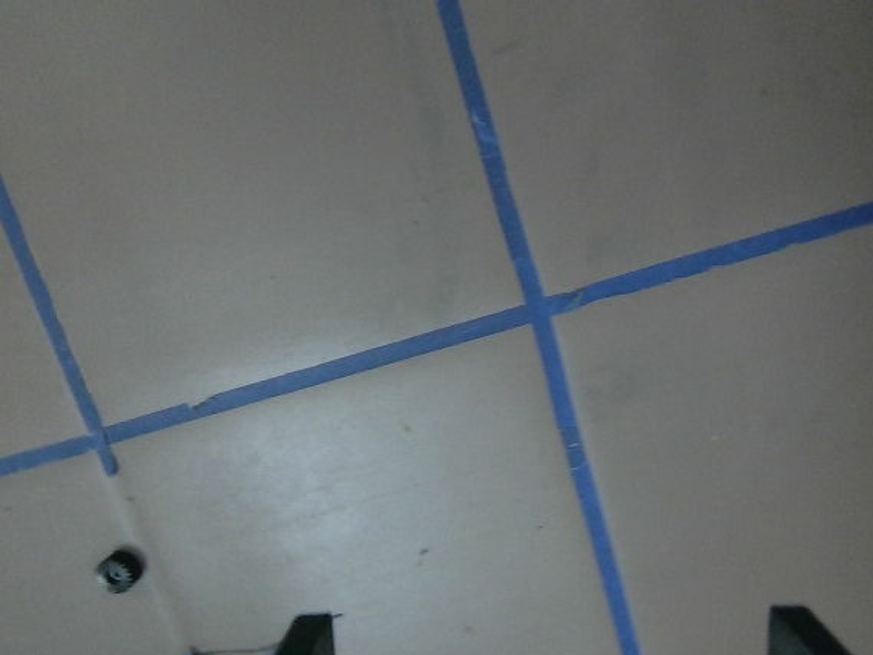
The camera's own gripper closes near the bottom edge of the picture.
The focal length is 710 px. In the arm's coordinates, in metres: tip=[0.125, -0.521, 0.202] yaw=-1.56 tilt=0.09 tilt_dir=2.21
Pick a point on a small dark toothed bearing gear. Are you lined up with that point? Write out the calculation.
Small dark toothed bearing gear: at (120, 568)
Spot straight below the gripper: (549, 413)
Offset right in the picture ≈ -0.240 m
Offset up in the picture ≈ -0.089 m
Picture right, in the arm's axes = (cos(yaw), sin(yaw)) = (cos(-1.56), sin(-1.56)) = (0.011, -1.000)
Picture up, in the arm's axes = (-sin(yaw), cos(yaw)) = (1.000, 0.011)
Move = offset right * picture right + offset up * picture up = -0.240 * (0.011, -1.000) + (-0.089) * (1.000, 0.011) = (-0.092, 0.239) m
New position = tip + move = (0.125, -0.521) + (-0.092, 0.239) = (0.033, -0.282) m
Distance to move = sqrt((-0.092)^2 + 0.239^2) = 0.256 m
Lined up (within 0.02 m)? 0.256 >= 0.02, so no
